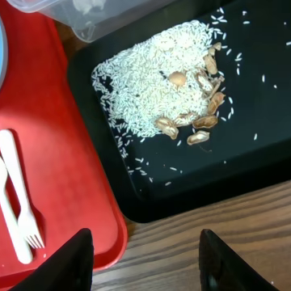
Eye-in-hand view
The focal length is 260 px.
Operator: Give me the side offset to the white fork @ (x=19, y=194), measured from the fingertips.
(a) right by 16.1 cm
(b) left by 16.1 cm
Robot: b
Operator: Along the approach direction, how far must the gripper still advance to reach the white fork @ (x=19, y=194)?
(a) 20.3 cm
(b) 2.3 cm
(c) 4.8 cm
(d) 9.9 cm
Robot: a
